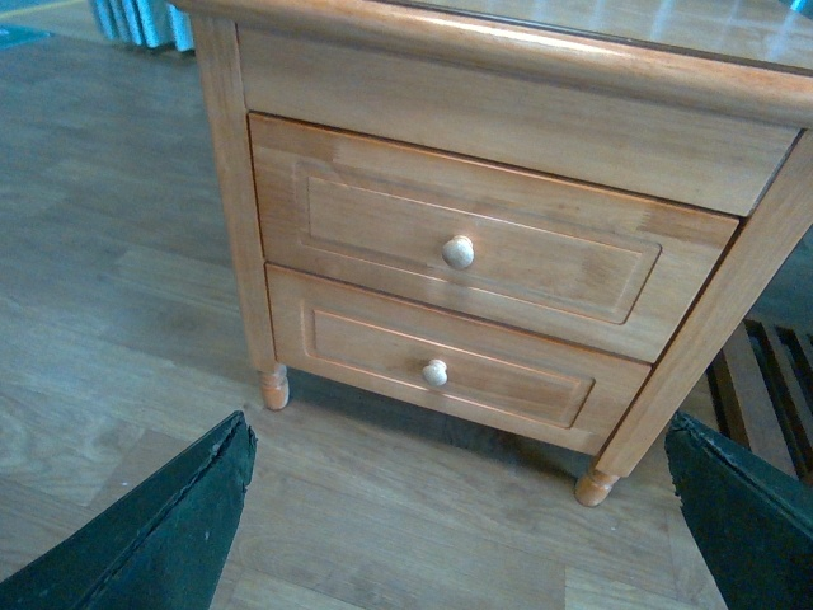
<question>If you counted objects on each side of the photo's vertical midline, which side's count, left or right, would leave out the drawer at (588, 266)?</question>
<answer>left</answer>
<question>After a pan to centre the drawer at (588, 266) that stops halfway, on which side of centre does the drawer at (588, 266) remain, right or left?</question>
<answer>right</answer>
